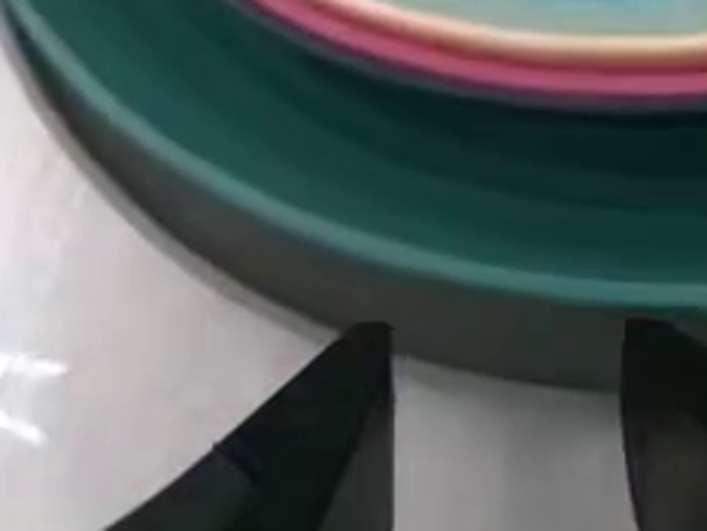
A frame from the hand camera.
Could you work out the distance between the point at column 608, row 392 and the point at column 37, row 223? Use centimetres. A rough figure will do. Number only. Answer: 11
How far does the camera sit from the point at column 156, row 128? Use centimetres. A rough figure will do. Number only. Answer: 13
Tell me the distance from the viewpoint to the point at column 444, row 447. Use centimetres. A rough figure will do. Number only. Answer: 15
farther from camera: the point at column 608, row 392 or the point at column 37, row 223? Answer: point at column 37, row 223
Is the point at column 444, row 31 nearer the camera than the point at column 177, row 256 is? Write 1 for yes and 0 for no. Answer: 1
